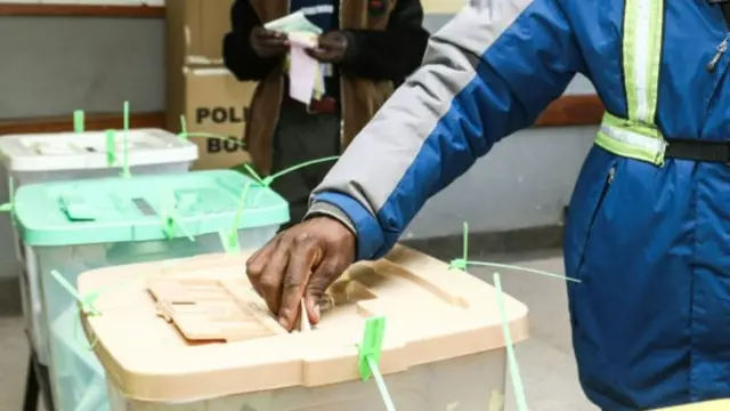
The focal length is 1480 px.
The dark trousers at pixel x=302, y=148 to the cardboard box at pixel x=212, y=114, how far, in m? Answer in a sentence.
The actual distance between the dark trousers at pixel x=302, y=148 and the cardboard box at pixel x=212, y=114 is close to 0.50 meters.
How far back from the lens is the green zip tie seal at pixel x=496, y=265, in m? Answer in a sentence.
The z-distance from the camera to the green zip tie seal at pixel x=496, y=265 is 2.18 meters.
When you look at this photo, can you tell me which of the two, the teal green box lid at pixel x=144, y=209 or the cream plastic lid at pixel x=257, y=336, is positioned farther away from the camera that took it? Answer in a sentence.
When the teal green box lid at pixel x=144, y=209 and the cream plastic lid at pixel x=257, y=336 are compared by camera distance, the farther is the teal green box lid.
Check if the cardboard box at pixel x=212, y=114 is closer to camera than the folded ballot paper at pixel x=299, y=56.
no
